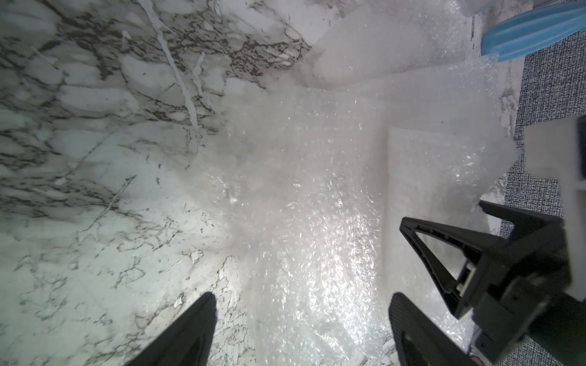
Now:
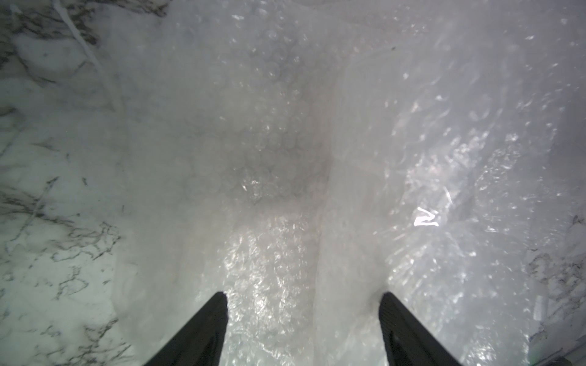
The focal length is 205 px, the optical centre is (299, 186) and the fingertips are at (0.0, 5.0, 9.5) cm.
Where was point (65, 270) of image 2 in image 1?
[127, 260]
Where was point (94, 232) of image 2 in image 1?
[158, 226]
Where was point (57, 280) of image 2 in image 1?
[119, 269]
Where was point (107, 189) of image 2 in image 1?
[175, 188]
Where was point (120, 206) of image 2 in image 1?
[183, 204]
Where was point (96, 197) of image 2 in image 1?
[165, 195]
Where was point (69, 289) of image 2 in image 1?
[127, 278]
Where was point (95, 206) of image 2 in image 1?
[163, 203]
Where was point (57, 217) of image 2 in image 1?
[129, 210]
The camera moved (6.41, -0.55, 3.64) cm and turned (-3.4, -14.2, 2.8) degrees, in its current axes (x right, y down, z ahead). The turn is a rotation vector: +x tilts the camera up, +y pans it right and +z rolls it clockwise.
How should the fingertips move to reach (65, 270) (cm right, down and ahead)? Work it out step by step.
Match in image 1: (127, 260)
Lens distortion: small
Corrected for the turn = (127, 260) rotated by (3.4, 14.2, -2.8) degrees = (205, 243)
Shift in x = 205 - 65 = 140 px
Pixels from centre = 205 - 299 = -94 px
Depth = (focal length * move right - pixels from centre * move ahead) / shift = (205 * 6.41 - (-94) * 3.64) / 140 = (1314.05 - (-342.16)) / 140 = 1656.21 / 140 = 11.8 cm
Right of the camera ≈ -13.5 cm
Down from the camera ≈ 4.5 cm
Offset = (right, down, depth) - fingertips = (-13.5, 4.5, 11.8) - (0.0, 5.0, 9.5) = (-13.5, -0.5, 2.3) cm
Would closing now pinch that exact spot? no
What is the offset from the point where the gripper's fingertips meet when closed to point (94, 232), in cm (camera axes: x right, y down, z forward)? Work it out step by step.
Match in image 1: (158, 226)
Lens distortion: small
Corrected for the turn = (158, 226) rotated by (3.4, 14.2, -2.8) degrees = (225, 214)
Shift in x = 225 - 94 = 131 px
Pixels from centre = 225 - 299 = -74 px
Depth = (focal length * move right - pixels from centre * move ahead) / shift = (205 * 6.41 - (-74) * 3.64) / 131 = (1314.05 - (-269.36)) / 131 = 1583.41 / 131 = 12.1 cm
Right of the camera ≈ -12.2 cm
Down from the camera ≈ 2.6 cm
Offset = (right, down, depth) - fingertips = (-12.2, 2.6, 12.1) - (0.0, 5.0, 9.5) = (-12.2, -2.4, 2.6) cm
Would closing now pinch that exact spot? no
